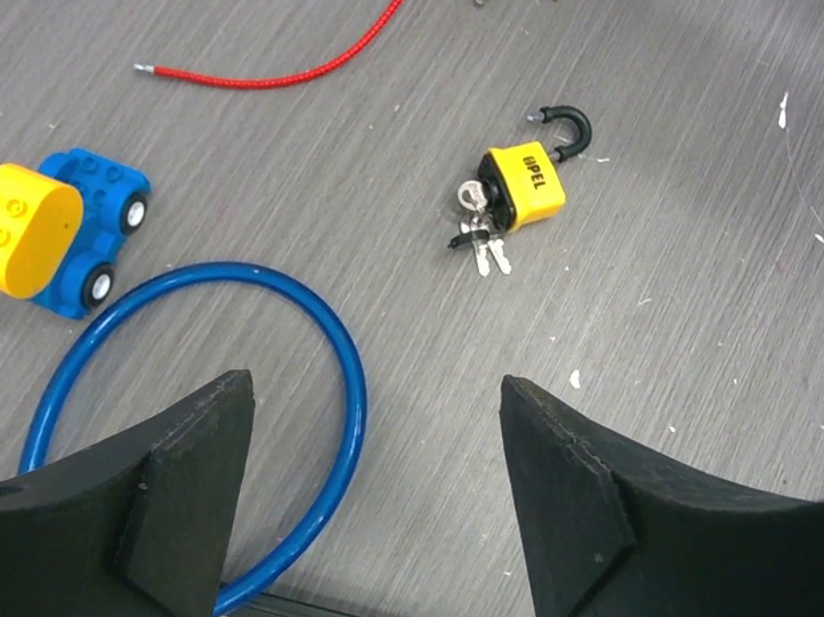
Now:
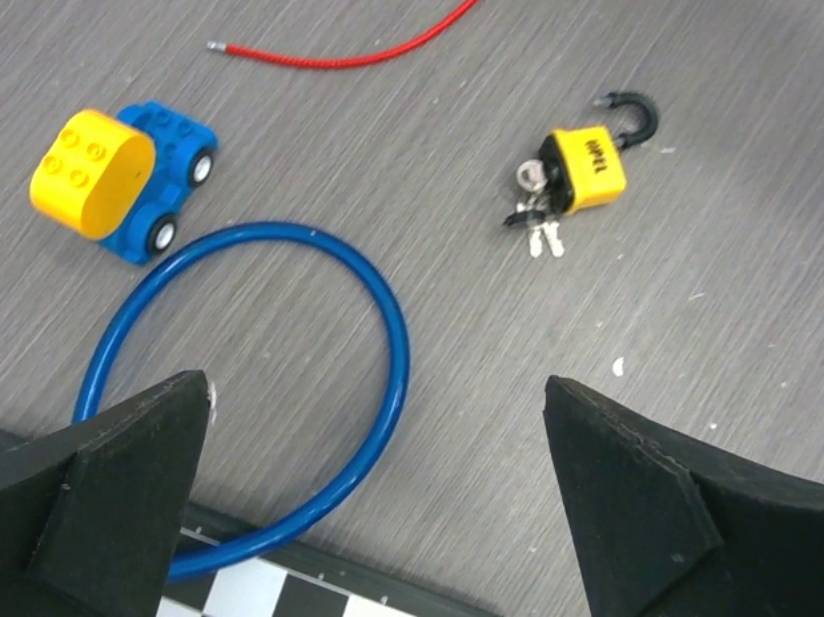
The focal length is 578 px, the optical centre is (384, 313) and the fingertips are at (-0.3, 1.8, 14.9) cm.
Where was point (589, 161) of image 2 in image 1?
[527, 177]
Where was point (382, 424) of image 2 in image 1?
[344, 460]
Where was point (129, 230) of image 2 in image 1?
[62, 284]
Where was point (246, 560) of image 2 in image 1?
[224, 614]
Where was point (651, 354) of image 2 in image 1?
[606, 363]
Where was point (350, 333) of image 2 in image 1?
[303, 370]
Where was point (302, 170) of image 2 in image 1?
[241, 207]
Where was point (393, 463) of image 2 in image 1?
[358, 500]
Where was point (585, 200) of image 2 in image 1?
[527, 216]
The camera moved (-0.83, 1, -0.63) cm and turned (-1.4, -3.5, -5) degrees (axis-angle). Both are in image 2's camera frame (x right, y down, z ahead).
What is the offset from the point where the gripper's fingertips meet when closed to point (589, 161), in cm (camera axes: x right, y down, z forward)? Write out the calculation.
In image 1: (527, 177)
Lens distortion: small, but the point shifts too little to triangulate reliably
Estimated depth ≈ 33.4 cm
Right of the camera = (x - centre x) * depth / focal length = (589 - 384) * 33.4 / 578 = 11.8 cm
Down from the camera = (y - centre y) * depth / focal length = (161 - 313) * 33.4 / 578 = -8.8 cm
Offset = (right, down, depth) - fingertips = (11.8, -8.8, 33.4) - (-0.3, 1.8, 14.9) = (12.1, -10.6, 18.5) cm
Between the fingers? no
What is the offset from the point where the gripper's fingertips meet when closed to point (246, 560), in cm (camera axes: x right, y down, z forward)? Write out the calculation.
In image 1: (224, 614)
Lens distortion: too large to triangulate
Estimated depth ≈ 30.0 cm
Right of the camera = (x - centre x) * depth / focal length = (246 - 384) * 30.0 / 578 = -7.2 cm
Down from the camera = (y - centre y) * depth / focal length = (560 - 313) * 30.0 / 578 = 12.8 cm
Offset = (right, down, depth) - fingertips = (-7.2, 12.8, 30.0) - (-0.3, 1.8, 14.9) = (-6.9, 11.0, 15.1) cm
Between the fingers? no
